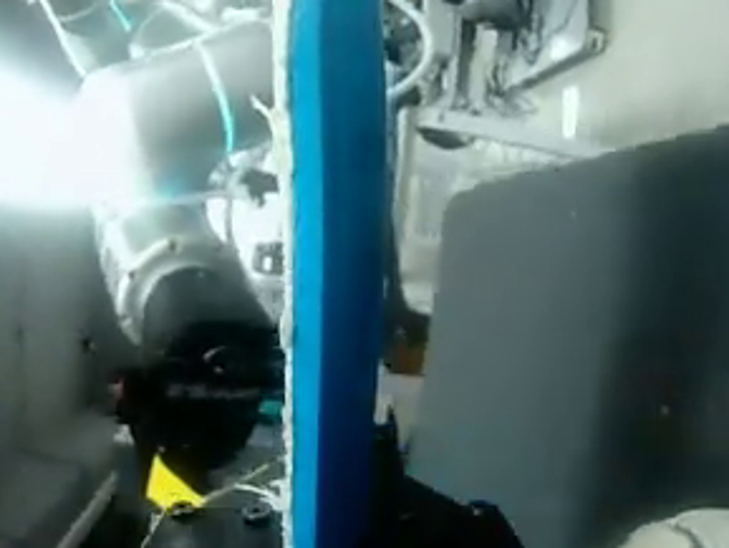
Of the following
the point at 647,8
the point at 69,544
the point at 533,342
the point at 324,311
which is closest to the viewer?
the point at 324,311

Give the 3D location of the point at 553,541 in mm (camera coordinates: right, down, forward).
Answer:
(132, 182, 317)

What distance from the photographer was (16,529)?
10.933 feet

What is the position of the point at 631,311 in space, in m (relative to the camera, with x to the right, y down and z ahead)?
(0.156, 0.022, 0.284)

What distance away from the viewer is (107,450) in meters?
5.183

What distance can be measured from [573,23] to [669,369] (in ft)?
5.695

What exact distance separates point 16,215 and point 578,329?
428.0 cm

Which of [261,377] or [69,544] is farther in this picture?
[69,544]

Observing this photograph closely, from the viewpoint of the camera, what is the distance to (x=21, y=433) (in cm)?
369.4

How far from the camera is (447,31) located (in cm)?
300.7

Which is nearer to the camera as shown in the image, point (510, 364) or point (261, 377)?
point (261, 377)

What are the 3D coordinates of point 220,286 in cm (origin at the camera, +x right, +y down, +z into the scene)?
(-8.9, 0.8, 32.2)

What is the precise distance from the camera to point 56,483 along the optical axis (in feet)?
13.526

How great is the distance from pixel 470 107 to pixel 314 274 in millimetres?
3015

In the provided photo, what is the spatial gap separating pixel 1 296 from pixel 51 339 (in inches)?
39.91

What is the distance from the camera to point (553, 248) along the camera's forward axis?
15.43 inches

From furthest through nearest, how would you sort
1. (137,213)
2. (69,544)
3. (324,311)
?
(69,544) > (137,213) > (324,311)

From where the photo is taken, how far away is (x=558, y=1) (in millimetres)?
1694

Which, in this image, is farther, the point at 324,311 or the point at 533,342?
the point at 533,342

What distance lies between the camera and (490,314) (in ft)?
1.666

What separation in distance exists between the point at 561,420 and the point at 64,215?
4992mm

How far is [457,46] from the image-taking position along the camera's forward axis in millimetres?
3049

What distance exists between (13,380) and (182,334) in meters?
4.386
